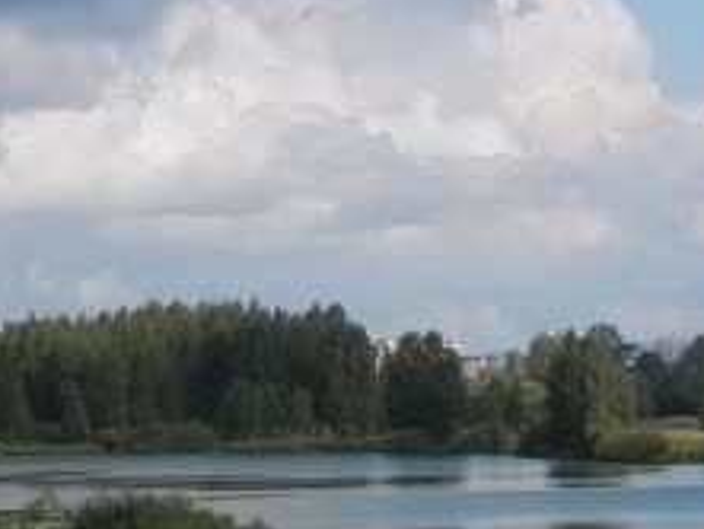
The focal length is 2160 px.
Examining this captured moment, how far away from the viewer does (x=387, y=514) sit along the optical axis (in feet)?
244

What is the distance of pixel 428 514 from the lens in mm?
74142

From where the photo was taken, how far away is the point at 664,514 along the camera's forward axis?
236 feet

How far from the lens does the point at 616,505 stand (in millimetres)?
79595
